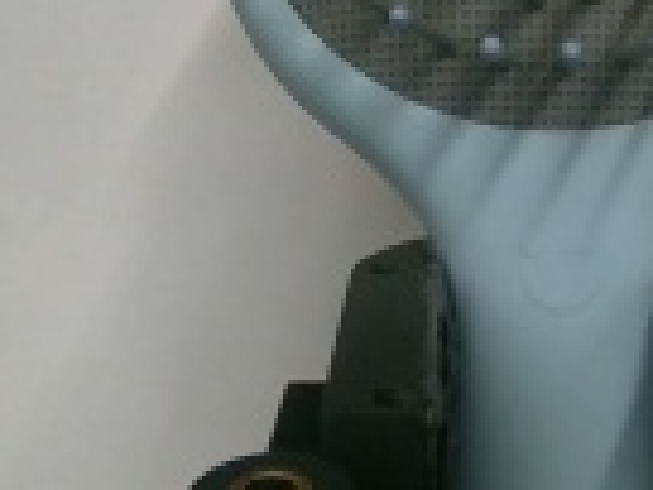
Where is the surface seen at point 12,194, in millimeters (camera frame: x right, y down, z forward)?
(-95, -15, 336)

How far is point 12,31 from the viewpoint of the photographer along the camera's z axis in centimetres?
36.2

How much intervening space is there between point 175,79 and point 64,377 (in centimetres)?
9.6

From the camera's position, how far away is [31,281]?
0.322 m

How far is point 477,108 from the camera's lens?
9.1 cm

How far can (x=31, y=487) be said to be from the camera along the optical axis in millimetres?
297

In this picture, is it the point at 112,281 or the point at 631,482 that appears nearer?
the point at 631,482

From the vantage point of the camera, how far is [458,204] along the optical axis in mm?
91

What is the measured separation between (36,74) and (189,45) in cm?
5.4

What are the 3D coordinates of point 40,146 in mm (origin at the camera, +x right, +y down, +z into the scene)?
(-87, -31, 340)

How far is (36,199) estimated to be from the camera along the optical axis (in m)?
0.332

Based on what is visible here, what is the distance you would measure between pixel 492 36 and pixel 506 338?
26mm

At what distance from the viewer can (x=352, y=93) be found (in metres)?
0.093

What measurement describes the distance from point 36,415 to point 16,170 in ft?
0.263

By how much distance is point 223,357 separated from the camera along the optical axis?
29.1cm

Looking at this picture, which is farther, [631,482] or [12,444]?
[12,444]

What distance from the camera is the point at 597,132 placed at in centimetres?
8.8

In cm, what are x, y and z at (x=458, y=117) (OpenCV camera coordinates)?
(1.2, -1.1, 9.1)

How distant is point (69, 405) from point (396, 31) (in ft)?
0.763

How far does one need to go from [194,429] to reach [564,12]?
0.216 metres
